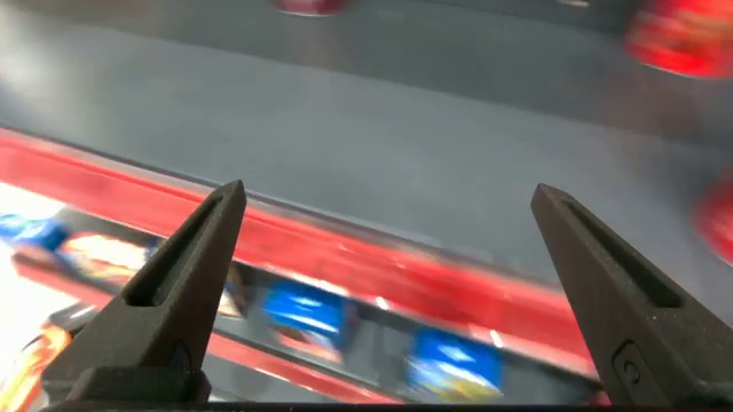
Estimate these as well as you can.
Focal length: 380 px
[INFO] the point at (357,251) depth value: 209 mm
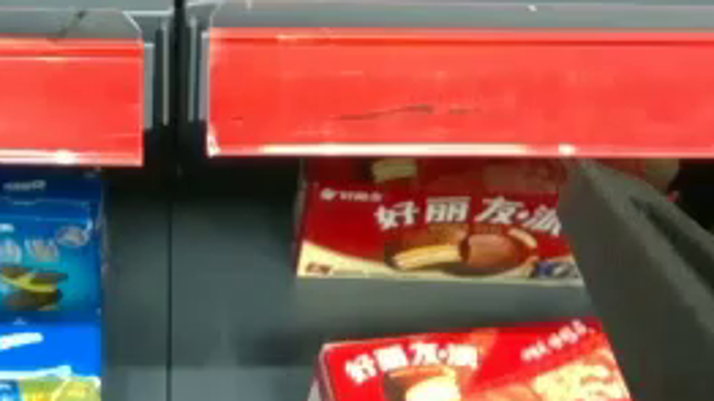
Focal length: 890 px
[INFO] the point at (361,143) depth value: 287 mm
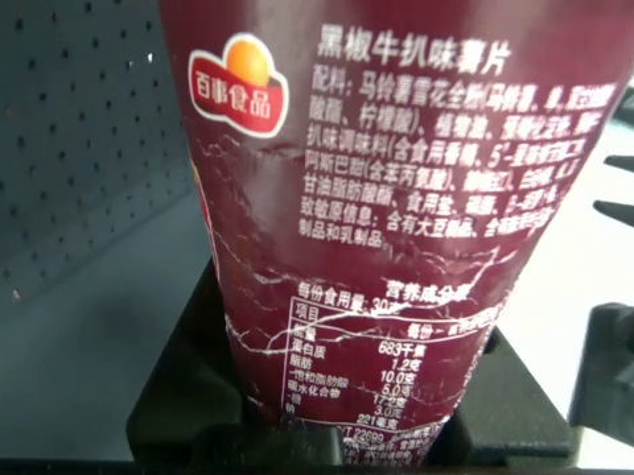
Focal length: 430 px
[INFO] the point at (177,153) depth value: 411 mm
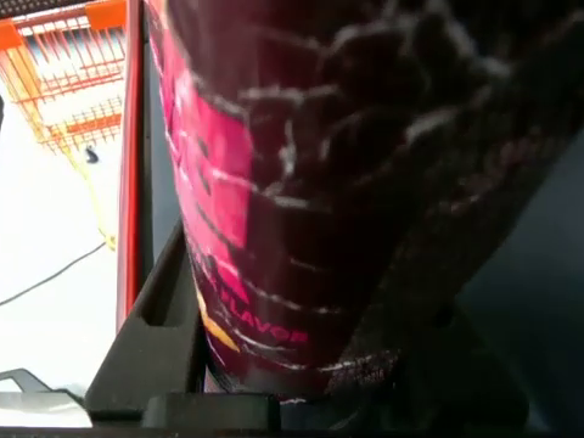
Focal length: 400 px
[INFO] the point at (144,73) depth value: 283 mm
